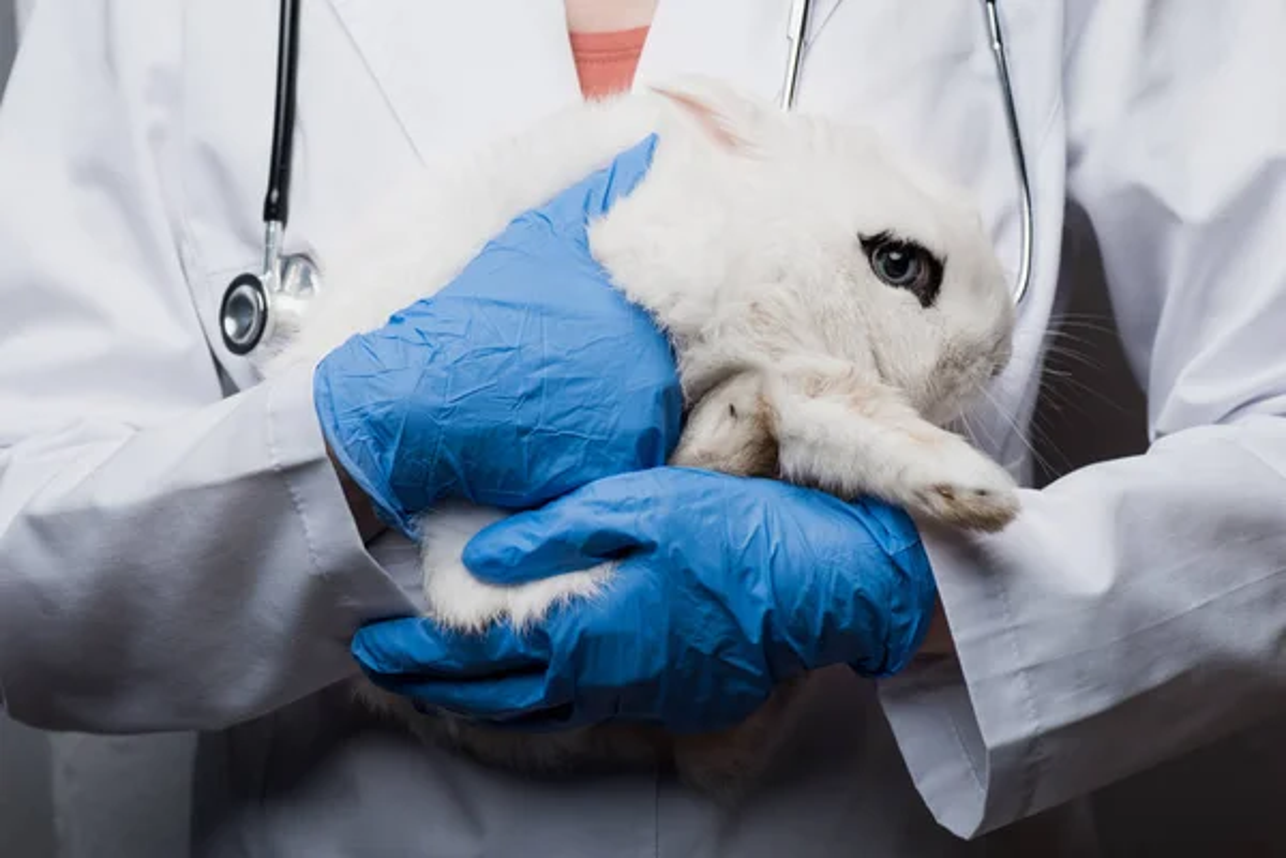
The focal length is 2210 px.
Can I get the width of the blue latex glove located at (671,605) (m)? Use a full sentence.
Side to side, the width of the blue latex glove located at (671,605) is about 0.087 meters.
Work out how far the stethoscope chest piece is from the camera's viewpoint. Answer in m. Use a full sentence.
The range from the camera to the stethoscope chest piece is 0.805 meters.
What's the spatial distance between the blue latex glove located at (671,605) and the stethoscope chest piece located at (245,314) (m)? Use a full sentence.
The distance from the blue latex glove located at (671,605) to the stethoscope chest piece located at (245,314) is 0.197 meters.
